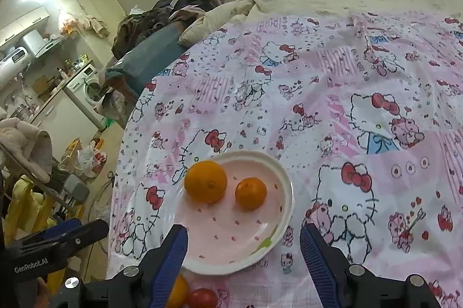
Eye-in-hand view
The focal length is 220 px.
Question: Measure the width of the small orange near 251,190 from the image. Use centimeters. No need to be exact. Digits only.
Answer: 4

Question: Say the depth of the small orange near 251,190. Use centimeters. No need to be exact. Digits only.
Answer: 29

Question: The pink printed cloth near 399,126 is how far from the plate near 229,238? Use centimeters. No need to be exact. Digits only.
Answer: 30

